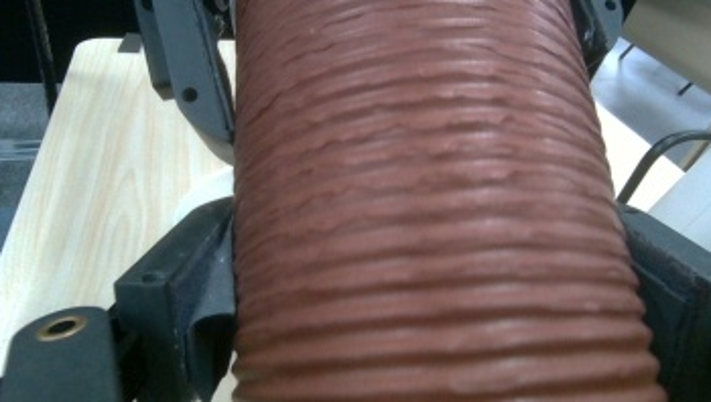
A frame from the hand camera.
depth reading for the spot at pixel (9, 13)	43.7 in
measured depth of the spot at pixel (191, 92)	3.5 in
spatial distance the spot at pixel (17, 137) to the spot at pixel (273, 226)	60.0 in
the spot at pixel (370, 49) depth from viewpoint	2.4 in
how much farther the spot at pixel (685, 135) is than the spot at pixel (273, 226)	6.7 in
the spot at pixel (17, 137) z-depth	49.4 in
